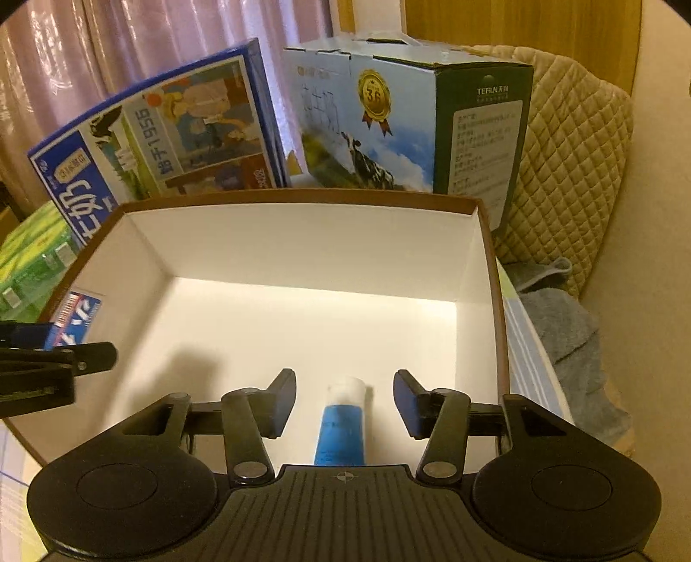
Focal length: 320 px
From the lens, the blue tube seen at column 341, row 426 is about 20.4 centimeters away.
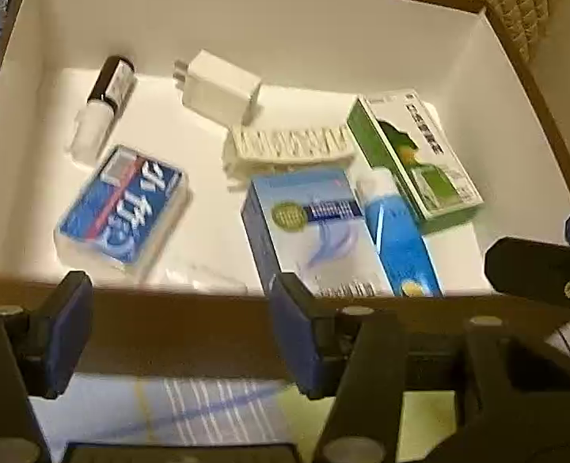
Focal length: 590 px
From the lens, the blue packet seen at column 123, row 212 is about 33.9 centimeters away.
